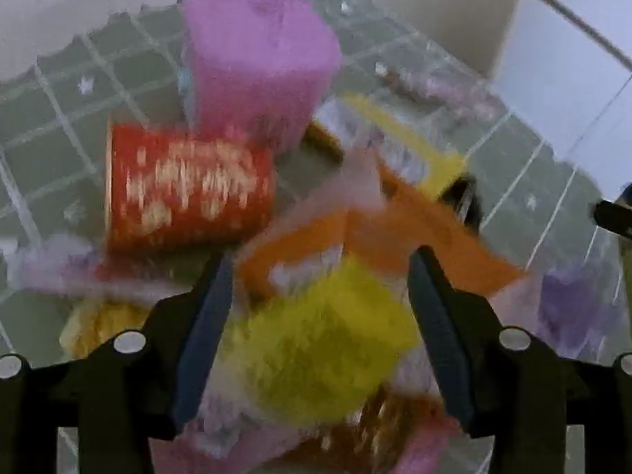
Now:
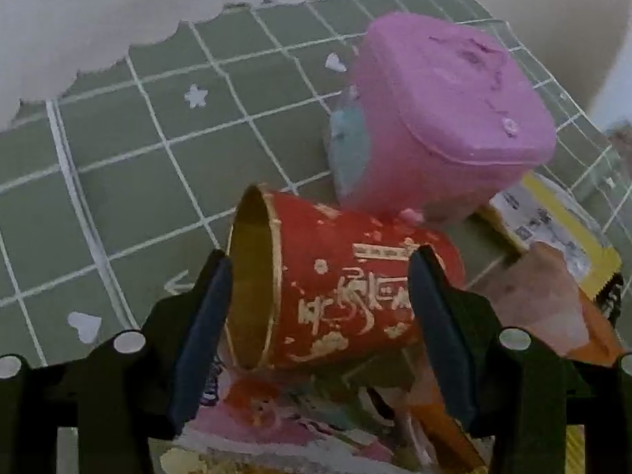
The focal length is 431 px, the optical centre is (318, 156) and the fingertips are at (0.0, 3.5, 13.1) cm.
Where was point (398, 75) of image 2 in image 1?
[200, 31]
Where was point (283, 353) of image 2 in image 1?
[120, 223]
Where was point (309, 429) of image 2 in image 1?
[144, 275]
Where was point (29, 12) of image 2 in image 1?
out of view
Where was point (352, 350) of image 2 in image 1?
[181, 227]
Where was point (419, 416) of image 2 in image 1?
[243, 274]
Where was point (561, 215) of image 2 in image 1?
[399, 132]
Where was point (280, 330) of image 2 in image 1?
[114, 205]
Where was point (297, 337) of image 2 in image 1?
[129, 211]
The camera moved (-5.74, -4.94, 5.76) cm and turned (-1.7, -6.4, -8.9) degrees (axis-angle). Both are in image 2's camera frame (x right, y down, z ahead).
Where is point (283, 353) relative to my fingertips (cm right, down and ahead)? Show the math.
In image 1: (120, 223)
Lens distortion: noticeable, but triangulation still works here
Without the rotation = (120, 223) rotated by (1.7, 6.4, 8.9) degrees = (170, 181)
Shift in y = 181 − 353 = -172 px
Pixels from centre = 181 − 156 = 25 px
Depth = (focal length × move down − pixels from centre × move ahead) / shift = (431 × (-4.94) − 25 × 5.76) / (-172) = (-2129.14 − 144) / (-172) = -2273.14 / (-172) = 13.2 cm
Right of the camera ≈ -1.2 cm
Down from the camera ≈ 6.5 cm
From the fingertips = (right, down, depth) − fingertips = (-1.2, 6.5, 13.2) − (0.0, 3.5, 13.1) = (-1.2, 3.0, 0.1) cm
If I closed now, would that point be between the fingertips? no
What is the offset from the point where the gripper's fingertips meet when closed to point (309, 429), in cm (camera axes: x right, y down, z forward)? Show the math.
In image 1: (144, 275)
Lens distortion: too large to triangulate
Depth ≈ 11.8 cm
Right of the camera ≈ -0.3 cm
Down from the camera ≈ 8.8 cm
From the fingertips = (right, down, depth) − fingertips = (-0.3, 8.8, 11.8) − (0.0, 3.5, 13.1) = (-0.3, 5.3, -1.3) cm
If I closed now, would that point be between the fingertips? no
